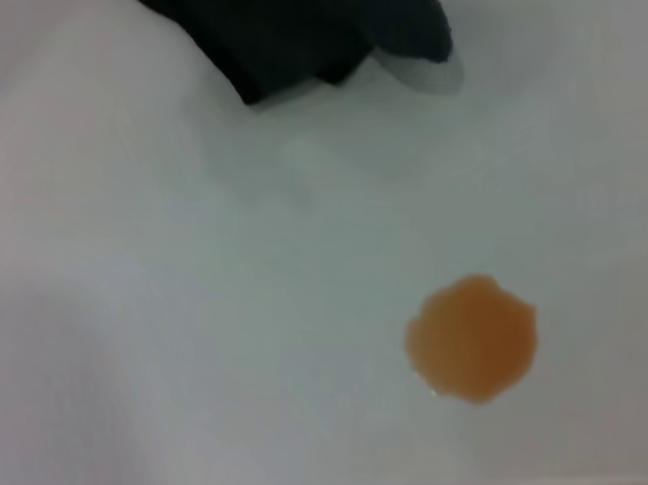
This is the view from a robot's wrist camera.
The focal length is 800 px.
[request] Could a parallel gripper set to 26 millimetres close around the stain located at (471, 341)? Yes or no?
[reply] No.
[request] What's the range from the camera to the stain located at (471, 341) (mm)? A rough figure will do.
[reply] Around 249 millimetres.
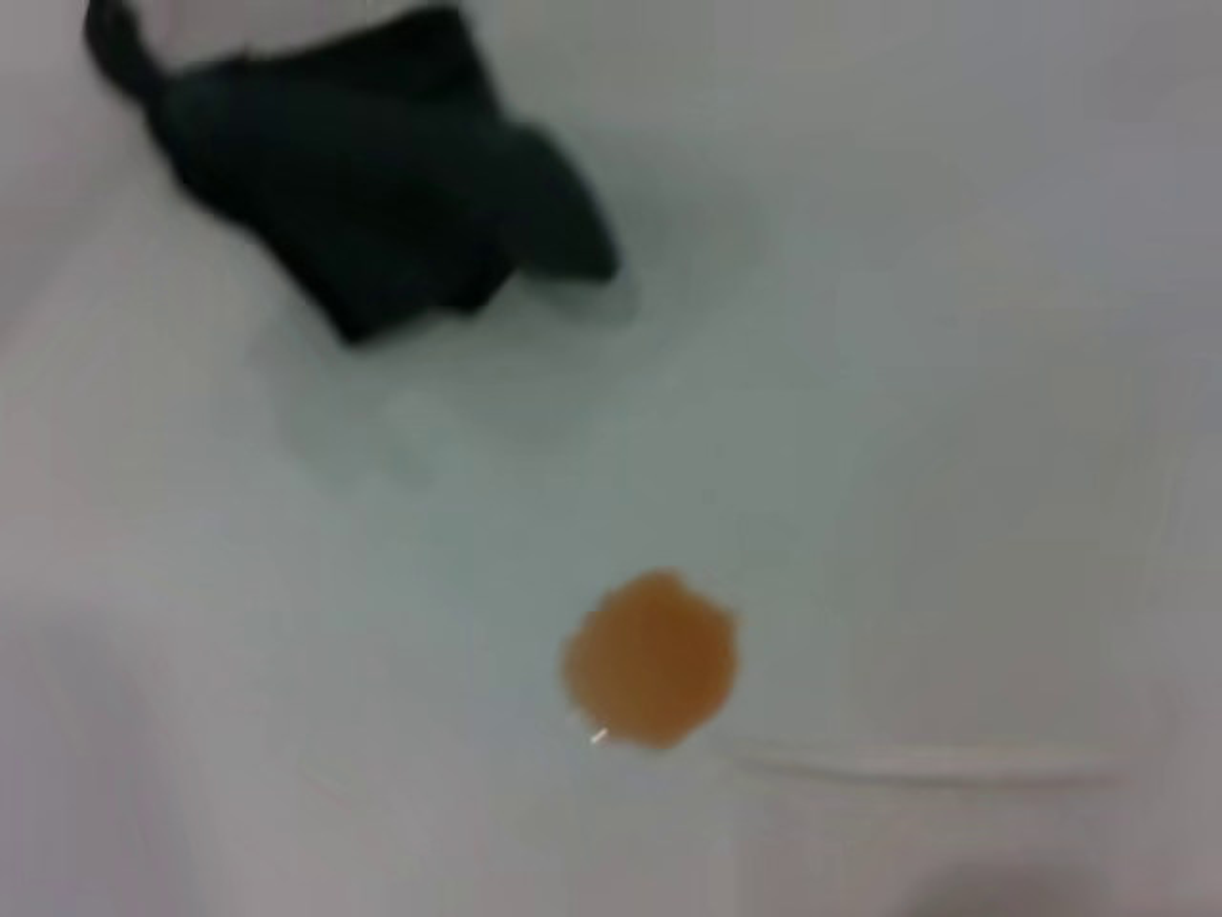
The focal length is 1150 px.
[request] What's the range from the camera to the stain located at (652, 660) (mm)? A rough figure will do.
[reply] Around 273 millimetres.
